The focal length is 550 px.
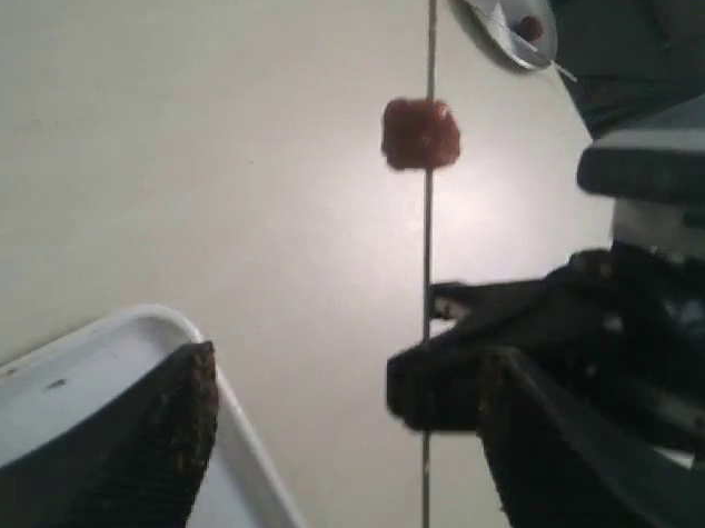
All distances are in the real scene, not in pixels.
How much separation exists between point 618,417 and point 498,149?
0.451 m

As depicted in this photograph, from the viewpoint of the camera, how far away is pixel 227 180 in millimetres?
355

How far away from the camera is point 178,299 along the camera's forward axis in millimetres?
316

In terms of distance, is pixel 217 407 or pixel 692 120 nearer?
pixel 217 407

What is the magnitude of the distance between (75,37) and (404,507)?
1.187 feet

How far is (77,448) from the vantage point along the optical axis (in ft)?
0.252

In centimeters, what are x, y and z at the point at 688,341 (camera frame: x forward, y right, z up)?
(16.0, 9.6, -2.2)

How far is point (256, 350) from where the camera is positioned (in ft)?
1.117

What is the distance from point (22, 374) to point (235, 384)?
0.111m

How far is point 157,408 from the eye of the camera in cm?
8.8

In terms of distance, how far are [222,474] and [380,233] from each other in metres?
0.210

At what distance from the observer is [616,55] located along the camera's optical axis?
2748mm

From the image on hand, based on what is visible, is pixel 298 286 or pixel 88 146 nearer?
pixel 88 146

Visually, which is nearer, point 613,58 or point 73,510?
point 73,510

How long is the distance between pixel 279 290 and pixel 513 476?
0.886 ft

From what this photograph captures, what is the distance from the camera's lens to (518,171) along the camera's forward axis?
1.954 feet

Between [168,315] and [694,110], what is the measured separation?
7.046ft

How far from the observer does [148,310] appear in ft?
0.966

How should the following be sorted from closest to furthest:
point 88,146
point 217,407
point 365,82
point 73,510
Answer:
point 73,510, point 217,407, point 88,146, point 365,82

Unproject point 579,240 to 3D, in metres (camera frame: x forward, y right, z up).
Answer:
(0.643, 0.265, 0.028)

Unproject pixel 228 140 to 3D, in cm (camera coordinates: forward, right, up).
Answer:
(36.4, -8.3, 8.3)

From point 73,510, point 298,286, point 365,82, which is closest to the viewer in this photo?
point 73,510

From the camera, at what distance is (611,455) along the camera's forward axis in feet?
0.256
